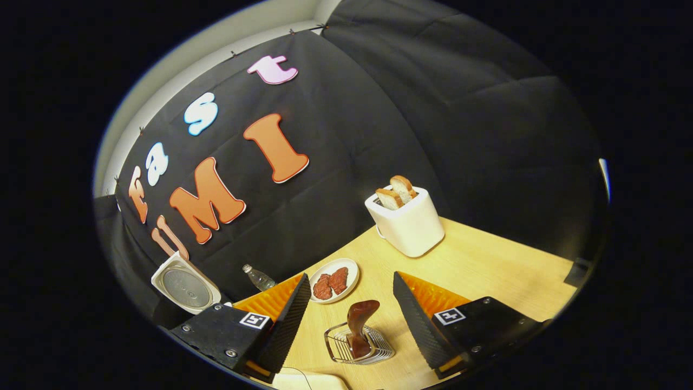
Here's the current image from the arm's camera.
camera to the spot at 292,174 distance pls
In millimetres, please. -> 653 millimetres
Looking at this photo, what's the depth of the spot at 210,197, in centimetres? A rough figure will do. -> 57 centimetres
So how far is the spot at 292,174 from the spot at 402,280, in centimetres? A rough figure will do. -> 62 centimetres
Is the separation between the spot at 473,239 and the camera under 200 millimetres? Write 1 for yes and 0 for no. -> 0
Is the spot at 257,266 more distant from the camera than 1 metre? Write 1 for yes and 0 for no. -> 0
